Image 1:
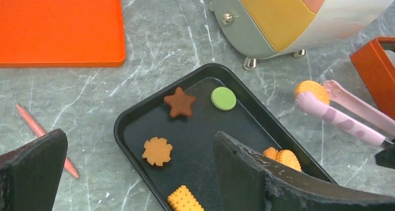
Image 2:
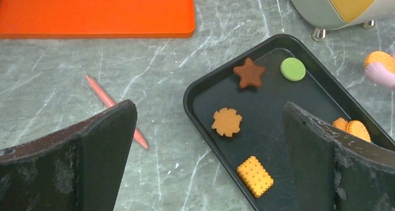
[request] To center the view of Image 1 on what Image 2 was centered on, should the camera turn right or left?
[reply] Left.
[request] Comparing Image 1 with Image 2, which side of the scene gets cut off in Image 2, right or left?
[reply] Right.
